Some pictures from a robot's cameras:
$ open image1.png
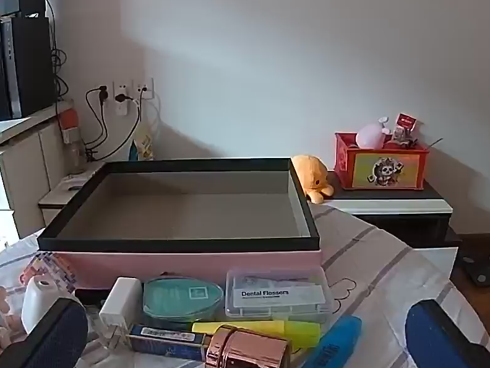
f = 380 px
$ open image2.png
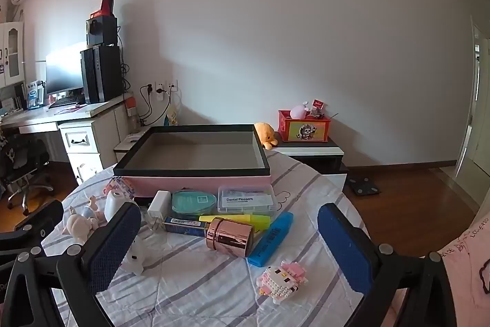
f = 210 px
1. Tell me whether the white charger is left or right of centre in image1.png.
left
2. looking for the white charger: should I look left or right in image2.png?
left
